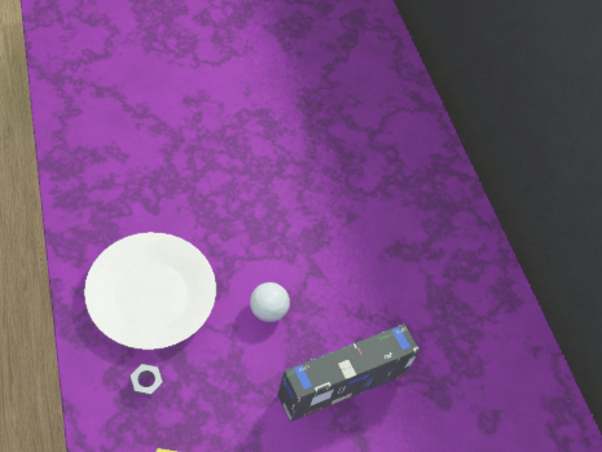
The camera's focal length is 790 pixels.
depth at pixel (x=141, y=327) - 1.120 m.
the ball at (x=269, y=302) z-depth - 1.113 m.
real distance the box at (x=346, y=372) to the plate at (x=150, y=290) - 0.318 m.
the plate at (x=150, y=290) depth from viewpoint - 1.153 m.
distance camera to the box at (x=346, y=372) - 1.031 m.
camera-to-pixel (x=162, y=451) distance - 1.006 m.
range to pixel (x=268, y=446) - 1.059 m.
